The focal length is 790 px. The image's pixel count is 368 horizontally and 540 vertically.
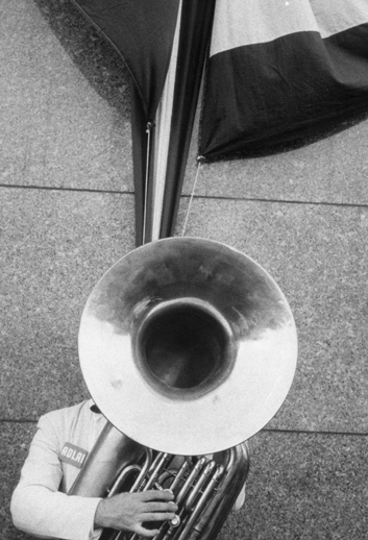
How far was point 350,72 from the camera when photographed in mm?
3863

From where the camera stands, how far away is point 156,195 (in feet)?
12.2

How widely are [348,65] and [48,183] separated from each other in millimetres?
1603

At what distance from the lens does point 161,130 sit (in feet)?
12.4

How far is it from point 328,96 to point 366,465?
5.79 ft

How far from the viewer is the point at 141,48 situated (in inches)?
148

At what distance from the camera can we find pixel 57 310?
3742mm

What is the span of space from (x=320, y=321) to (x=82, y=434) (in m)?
1.40

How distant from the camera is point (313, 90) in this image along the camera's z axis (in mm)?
3817

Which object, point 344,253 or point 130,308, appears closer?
point 130,308

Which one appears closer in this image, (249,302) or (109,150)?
(249,302)

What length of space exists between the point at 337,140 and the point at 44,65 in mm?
1565

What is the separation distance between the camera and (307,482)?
3.64 meters

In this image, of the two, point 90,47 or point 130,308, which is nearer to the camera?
point 130,308

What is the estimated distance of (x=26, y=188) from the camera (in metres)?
3.89

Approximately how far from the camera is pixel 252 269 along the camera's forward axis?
2.67 m

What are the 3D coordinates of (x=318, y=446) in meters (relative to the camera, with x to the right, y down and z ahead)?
(0.62, 0.82, 3.68)

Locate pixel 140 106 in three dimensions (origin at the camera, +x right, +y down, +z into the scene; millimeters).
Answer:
(-216, -804, 3856)

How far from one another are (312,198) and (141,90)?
102 cm

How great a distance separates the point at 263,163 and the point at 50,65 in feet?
3.98

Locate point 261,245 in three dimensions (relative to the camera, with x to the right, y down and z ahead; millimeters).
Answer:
(384, -122, 3913)
